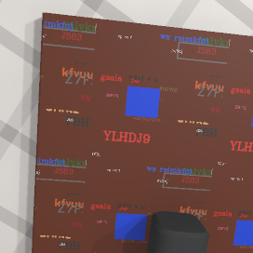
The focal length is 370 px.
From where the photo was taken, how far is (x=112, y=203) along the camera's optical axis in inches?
8.77

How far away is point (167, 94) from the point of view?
218 millimetres

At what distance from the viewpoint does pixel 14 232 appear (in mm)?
231

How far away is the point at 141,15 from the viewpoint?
0.222 meters

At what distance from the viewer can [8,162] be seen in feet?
0.742

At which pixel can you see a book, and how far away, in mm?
[140, 160], 221 mm

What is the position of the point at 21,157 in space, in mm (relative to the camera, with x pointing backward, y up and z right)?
(-226, -19, -64)

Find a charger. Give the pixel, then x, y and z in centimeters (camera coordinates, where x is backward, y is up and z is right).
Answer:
(176, 250), at (-19.1, -6.6, 2.6)

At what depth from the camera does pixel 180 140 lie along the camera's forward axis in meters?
0.221

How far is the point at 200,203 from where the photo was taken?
0.227m

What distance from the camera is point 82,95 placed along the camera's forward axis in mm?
214
